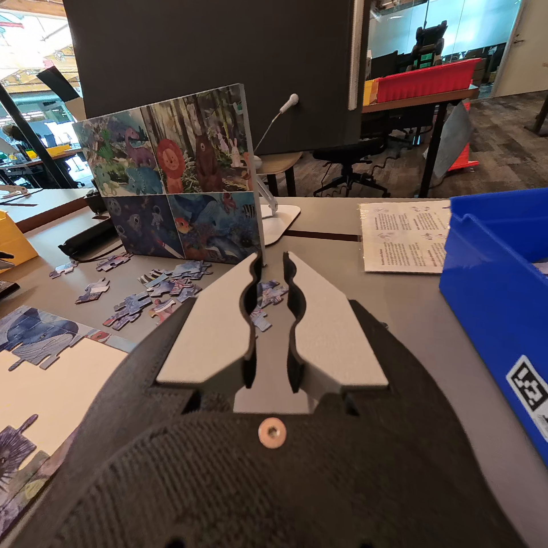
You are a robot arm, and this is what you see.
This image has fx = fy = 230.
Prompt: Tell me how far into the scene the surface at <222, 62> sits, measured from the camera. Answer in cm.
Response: 28.7cm

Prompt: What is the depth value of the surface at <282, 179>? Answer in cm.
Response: 303.7cm

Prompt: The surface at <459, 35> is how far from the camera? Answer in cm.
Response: 438.9cm

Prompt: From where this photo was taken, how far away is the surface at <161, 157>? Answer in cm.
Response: 32.5cm

